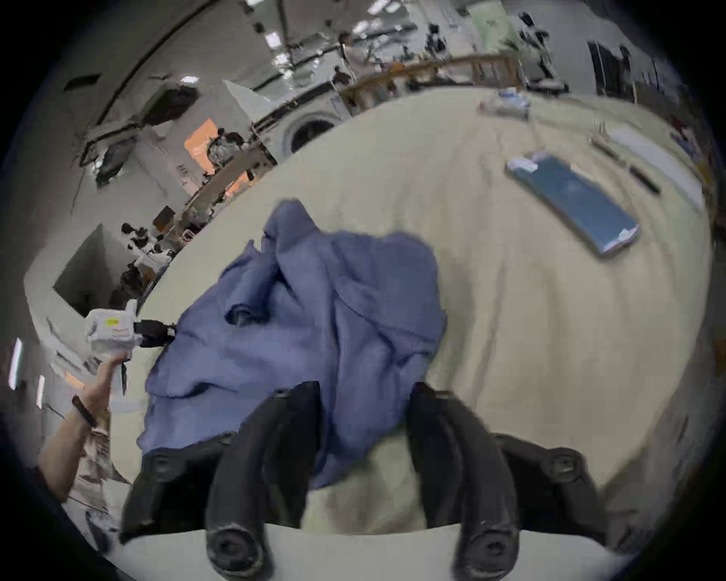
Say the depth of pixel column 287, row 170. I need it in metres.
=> I'd say 0.611 metres.
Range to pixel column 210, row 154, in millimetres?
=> Close to 1174 millimetres.
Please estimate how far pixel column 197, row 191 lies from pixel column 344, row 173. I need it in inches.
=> 72.3 inches
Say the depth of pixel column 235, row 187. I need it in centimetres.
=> 171.8 centimetres from the camera.
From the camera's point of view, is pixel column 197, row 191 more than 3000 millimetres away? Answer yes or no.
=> No
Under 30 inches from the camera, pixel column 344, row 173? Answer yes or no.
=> Yes
